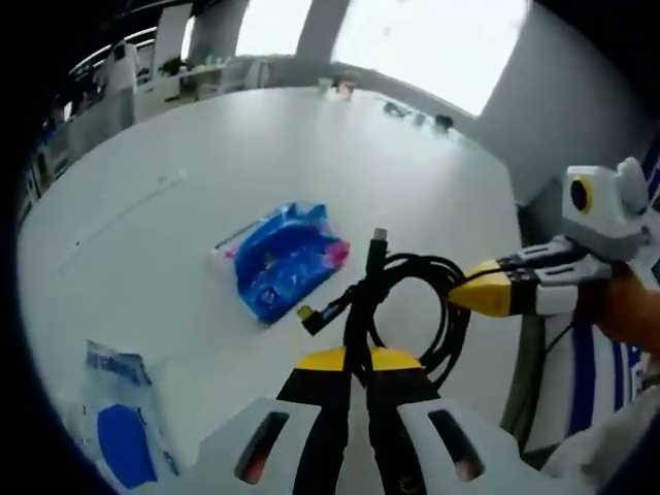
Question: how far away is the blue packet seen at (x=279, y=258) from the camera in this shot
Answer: It's about 21.7 cm away.

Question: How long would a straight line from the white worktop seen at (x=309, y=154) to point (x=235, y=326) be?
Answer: That's roughly 34.7 cm.

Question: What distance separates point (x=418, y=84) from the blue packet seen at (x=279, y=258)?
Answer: 219.5 cm or so.

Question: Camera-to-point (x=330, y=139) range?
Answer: About 46.8 cm from the camera.

